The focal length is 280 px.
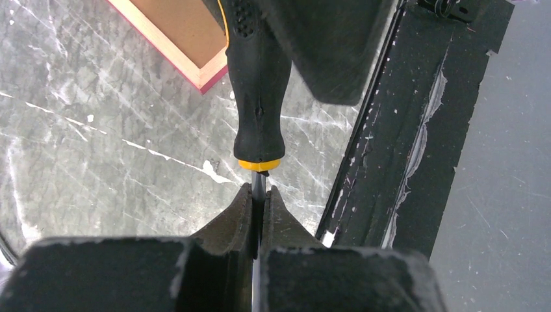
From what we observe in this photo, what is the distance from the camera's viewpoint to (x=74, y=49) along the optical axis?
279 mm

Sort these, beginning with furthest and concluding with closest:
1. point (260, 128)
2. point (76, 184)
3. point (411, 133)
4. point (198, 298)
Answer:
point (411, 133) > point (76, 184) > point (260, 128) > point (198, 298)

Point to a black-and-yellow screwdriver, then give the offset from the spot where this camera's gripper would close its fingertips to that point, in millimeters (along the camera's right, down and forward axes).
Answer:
(259,84), offset (1, -41, -60)

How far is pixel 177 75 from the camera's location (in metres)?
0.289

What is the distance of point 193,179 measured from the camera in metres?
0.284

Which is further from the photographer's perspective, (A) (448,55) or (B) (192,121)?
(A) (448,55)

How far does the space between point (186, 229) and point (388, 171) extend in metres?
0.222

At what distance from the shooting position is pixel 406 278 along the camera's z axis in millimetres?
32

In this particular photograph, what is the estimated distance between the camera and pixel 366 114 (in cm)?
30.8

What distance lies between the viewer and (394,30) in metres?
0.318

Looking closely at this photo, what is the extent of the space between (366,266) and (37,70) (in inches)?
14.12

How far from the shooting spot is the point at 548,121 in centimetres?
32.8

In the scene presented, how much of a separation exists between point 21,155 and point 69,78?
3.39 inches

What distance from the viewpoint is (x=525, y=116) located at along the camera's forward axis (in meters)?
0.325

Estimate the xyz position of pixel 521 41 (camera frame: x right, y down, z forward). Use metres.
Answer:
(0.294, -0.139, 0.331)

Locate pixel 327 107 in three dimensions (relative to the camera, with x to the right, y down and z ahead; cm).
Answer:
(5.7, -5.4, 30.4)

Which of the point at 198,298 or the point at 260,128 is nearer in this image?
the point at 198,298

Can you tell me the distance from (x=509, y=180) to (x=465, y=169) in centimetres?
5.6
